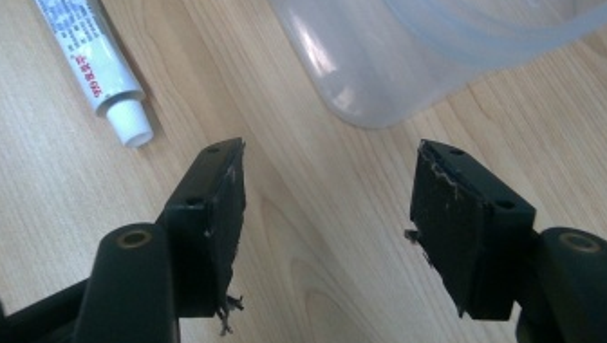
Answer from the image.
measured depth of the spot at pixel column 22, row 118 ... 0.166 m.
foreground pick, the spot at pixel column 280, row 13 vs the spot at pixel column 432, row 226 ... The spot at pixel column 432, row 226.
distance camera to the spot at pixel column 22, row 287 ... 0.157 m.
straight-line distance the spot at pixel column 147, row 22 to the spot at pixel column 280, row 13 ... 0.066 m.
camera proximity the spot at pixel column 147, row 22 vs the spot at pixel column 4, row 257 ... The spot at pixel column 4, row 257.
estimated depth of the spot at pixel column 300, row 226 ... 0.184 m.
